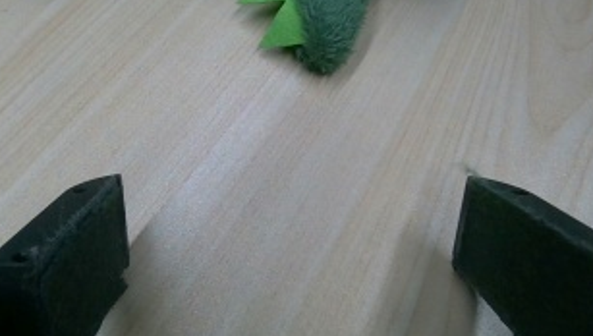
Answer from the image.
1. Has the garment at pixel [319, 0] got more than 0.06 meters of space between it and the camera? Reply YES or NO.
YES.
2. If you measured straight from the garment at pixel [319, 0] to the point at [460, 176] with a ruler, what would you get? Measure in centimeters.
Roughly 6.5 centimeters.
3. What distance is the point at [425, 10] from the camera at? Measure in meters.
Roughly 0.150 meters.
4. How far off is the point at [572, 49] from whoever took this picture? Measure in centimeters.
Roughly 14.6 centimeters.
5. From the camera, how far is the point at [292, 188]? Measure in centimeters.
Roughly 11.3 centimeters.
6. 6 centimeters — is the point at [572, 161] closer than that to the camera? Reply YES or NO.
NO.
